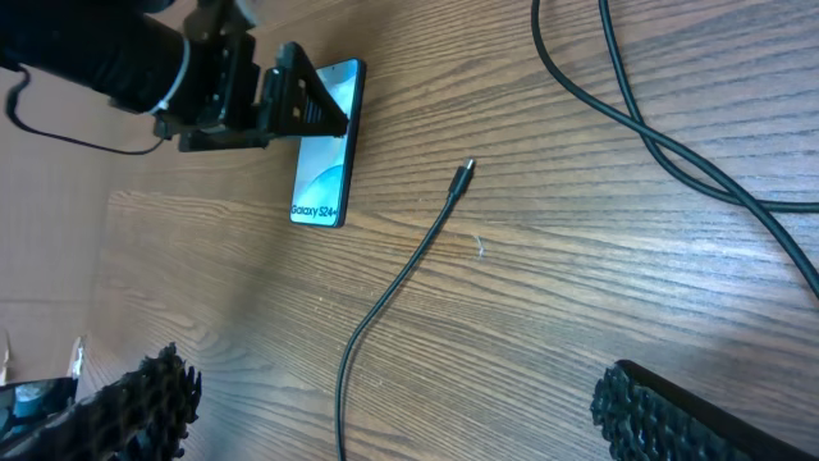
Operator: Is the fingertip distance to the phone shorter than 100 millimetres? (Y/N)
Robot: N
